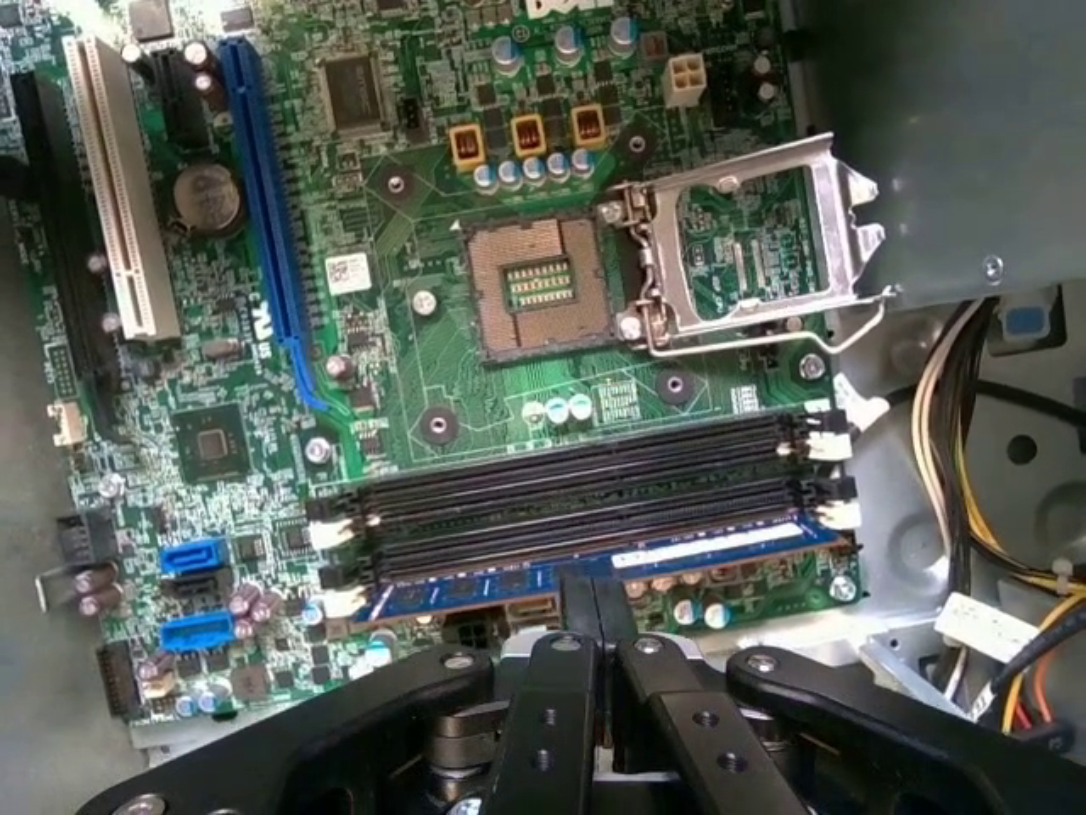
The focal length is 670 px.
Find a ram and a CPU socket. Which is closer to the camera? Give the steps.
Ram: pixel (730, 549), depth: about 18.3 cm
CPU socket: pixel (535, 281), depth: about 20.7 cm
Depths: 18.3 < 20.7
Closer to the camera: ram
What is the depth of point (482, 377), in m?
0.21
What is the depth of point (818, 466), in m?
0.20
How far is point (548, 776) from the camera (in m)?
0.08
